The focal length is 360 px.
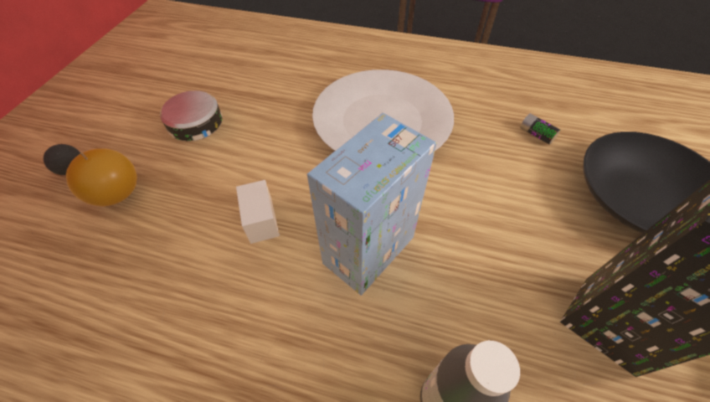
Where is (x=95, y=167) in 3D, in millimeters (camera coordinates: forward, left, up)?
(437, 313, 41)

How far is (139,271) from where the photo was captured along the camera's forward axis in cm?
42.9

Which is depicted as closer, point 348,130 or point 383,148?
point 383,148

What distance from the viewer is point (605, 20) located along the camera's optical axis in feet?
7.243

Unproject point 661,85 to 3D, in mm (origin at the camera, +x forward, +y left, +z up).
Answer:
(629, -532, 201)

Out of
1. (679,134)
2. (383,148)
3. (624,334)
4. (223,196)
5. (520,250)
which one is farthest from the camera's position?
(679,134)

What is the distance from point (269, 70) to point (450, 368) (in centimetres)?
58.3

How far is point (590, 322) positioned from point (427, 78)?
0.455 m

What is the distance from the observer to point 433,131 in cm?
54.9

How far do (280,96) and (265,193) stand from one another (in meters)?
0.242

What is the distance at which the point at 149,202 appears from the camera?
1.602 feet

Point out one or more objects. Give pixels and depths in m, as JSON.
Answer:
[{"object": "can", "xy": [191, 115], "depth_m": 0.537}, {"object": "bowl", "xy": [641, 176], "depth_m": 0.504}, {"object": "bottle", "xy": [473, 374], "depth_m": 0.222}, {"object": "ball", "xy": [59, 157], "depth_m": 0.485}]

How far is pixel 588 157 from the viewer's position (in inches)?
19.31

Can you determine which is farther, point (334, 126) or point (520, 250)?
point (334, 126)

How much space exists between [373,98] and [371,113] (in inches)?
1.49

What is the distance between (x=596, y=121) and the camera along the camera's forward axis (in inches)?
22.66

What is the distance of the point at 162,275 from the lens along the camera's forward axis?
42.6 centimetres

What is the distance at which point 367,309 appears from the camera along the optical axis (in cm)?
40.1
